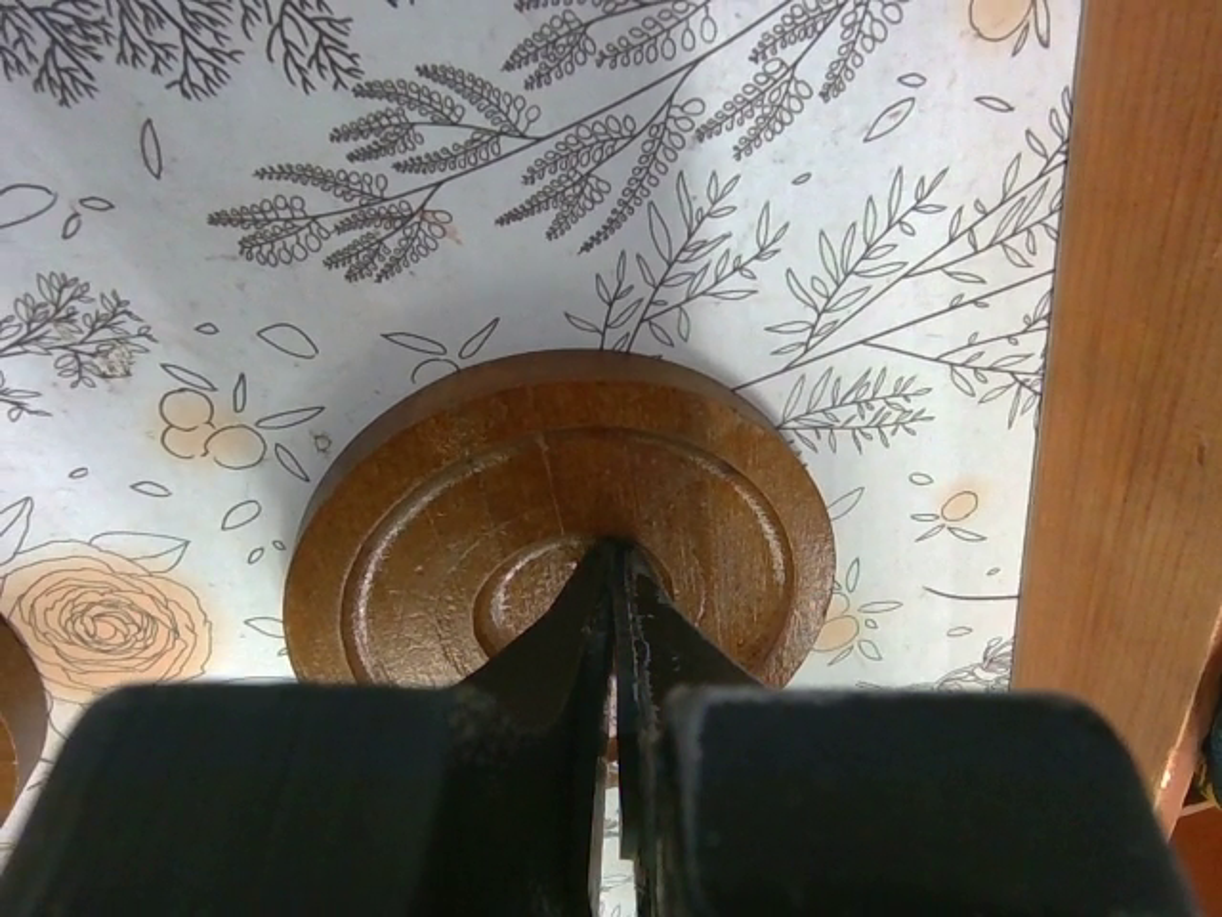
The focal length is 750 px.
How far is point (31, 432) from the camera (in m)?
0.120
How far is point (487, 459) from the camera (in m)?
0.131
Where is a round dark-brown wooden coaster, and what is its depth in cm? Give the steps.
Position in the image: (455, 514)
Edges: (308, 518), (827, 518)
Size in pixels = 827 - 308 = 519 px
Actual size ≈ 9.7 cm
Depth = focal length * actual size / size in pixels = 750 * 9.7 / 519 = 14.0 cm
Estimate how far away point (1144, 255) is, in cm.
11.8
